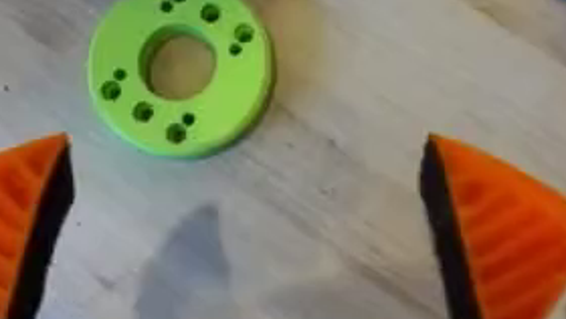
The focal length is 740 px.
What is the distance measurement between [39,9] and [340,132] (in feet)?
0.552

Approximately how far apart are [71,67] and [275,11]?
0.108m

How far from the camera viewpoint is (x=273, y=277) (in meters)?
0.352

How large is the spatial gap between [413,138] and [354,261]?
0.065m

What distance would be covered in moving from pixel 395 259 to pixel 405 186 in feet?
0.113

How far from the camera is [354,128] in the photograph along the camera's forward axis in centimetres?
36.0

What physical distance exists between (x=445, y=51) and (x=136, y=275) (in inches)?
7.28

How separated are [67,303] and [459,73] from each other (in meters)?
0.219

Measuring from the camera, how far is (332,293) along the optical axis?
351mm

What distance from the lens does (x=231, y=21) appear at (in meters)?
0.349

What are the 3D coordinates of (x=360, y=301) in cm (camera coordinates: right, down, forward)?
(3.5, 6.6, 35.0)

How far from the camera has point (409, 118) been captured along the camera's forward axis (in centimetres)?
36.0

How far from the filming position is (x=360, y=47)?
366 millimetres

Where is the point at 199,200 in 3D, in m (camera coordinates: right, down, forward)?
(-0.041, 0.020, 0.358)

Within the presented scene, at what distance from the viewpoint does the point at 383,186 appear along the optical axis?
0.356 metres

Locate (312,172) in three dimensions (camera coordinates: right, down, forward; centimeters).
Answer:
(1.4, 0.6, 35.8)

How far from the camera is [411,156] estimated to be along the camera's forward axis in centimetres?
35.8

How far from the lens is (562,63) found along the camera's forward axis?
0.361 metres
